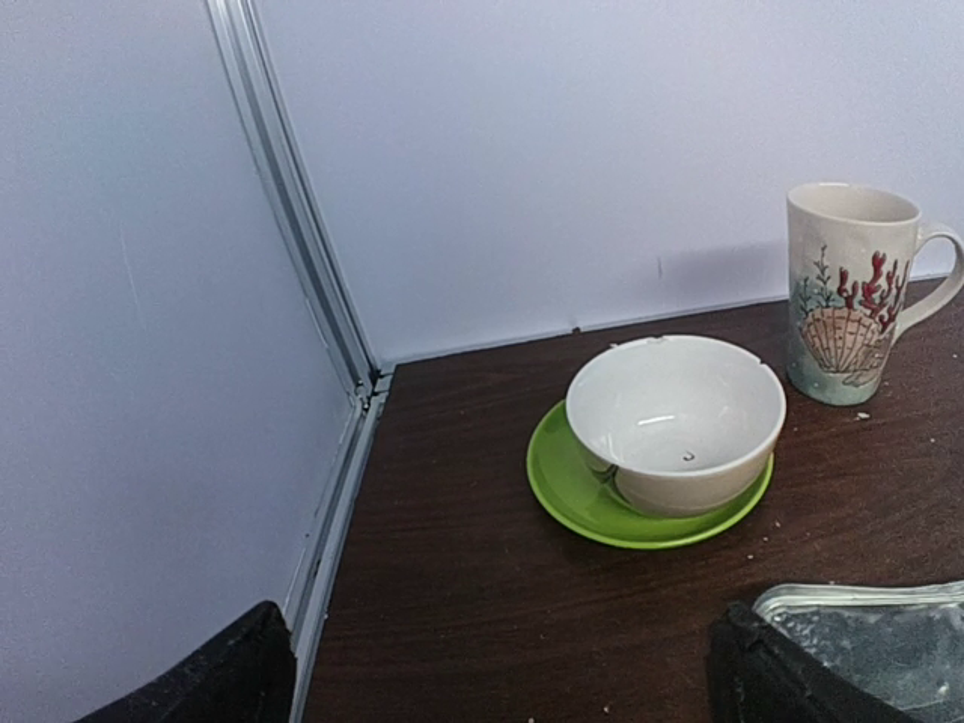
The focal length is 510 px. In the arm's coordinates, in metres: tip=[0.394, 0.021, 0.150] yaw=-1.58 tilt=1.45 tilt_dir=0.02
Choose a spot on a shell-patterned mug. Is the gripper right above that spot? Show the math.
Shell-patterned mug: pixel (859, 237)
Spot straight below the gripper: below the image
Error right in the image ≈ 0.210 m
Error up in the image ≈ 0.189 m
Image right, in the arm's axes = (cos(yaw), sin(yaw)) = (cos(-1.58), sin(-1.58)) = (-0.009, -1.000)
Image up, in the arm's axes = (-sin(yaw), cos(yaw)) = (1.000, -0.009)
Move = error right × image right + error up × image up = 0.210 × (-0.009, -1.000) + 0.189 × (1.000, -0.009) = (0.187, -0.212) m
Goal = tip + move = (0.394, 0.021) + (0.187, -0.212) = (0.581, -0.191) m
Length of the move = √(0.187² + (-0.212)²) = 0.283 m
Lined up (within 0.02 m)? 0.283 ≥ 0.02, so no
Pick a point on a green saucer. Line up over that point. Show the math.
Green saucer: pixel (580, 503)
Spot straight below the gripper: below the image
Error right in the image ≈ 0.022 m
Error up in the image ≈ 0.147 m
Image right, in the arm's axes = (cos(yaw), sin(yaw)) = (cos(-1.58), sin(-1.58)) = (-0.009, -1.000)
Image up, in the arm's axes = (-sin(yaw), cos(yaw)) = (1.000, -0.009)
Move = error right × image right + error up × image up = 0.022 × (-0.009, -1.000) + 0.147 × (1.000, -0.009) = (0.147, -0.023) m
Goal = tip + move = (0.394, 0.021) + (0.147, -0.023) = (0.541, -0.002) m
Length of the move = √(0.147² + (-0.023)²) = 0.149 m
Already lined up (within 0.02 m)? 0.149 ≥ 0.02, so no
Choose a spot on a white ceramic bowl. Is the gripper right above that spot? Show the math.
White ceramic bowl: pixel (681, 414)
Spot straight below the gripper: below the image
Error right in the image ≈ 0.093 m
Error up in the image ≈ 0.192 m
Image right, in the arm's axes = (cos(yaw), sin(yaw)) = (cos(-1.58), sin(-1.58)) = (-0.009, -1.000)
Image up, in the arm's axes = (-sin(yaw), cos(yaw)) = (1.000, -0.009)
Move = error right × image right + error up × image up = 0.093 × (-0.009, -1.000) + 0.192 × (1.000, -0.009) = (0.191, -0.095) m
Goal = tip + move = (0.394, 0.021) + (0.191, -0.095) = (0.585, -0.074) m
Length of the move = √(0.191² + (-0.095)²) = 0.213 m
Lined up (within 0.02 m)? 0.213 ≥ 0.02, so no
